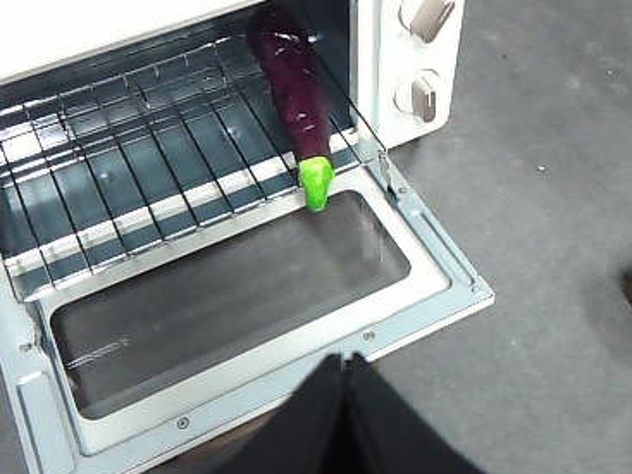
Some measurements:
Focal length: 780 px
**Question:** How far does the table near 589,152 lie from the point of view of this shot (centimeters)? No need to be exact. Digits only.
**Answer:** 62

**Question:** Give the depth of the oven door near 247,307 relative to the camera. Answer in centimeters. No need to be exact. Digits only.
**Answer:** 55

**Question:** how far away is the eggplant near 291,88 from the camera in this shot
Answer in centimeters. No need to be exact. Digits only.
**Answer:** 51

